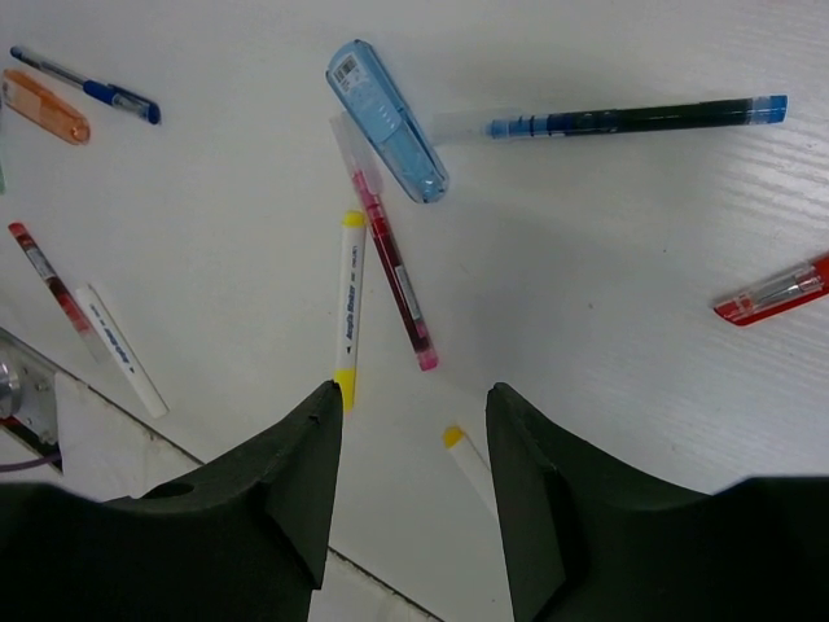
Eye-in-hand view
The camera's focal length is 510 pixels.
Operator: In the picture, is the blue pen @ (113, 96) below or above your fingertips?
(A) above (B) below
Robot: A
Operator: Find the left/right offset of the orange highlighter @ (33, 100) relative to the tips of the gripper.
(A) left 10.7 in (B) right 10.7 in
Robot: A
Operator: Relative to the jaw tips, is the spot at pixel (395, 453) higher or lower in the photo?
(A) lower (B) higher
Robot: A
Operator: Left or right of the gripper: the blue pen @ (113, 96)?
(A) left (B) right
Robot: A
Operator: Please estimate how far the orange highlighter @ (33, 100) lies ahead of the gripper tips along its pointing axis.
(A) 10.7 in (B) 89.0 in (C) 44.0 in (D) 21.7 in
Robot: A
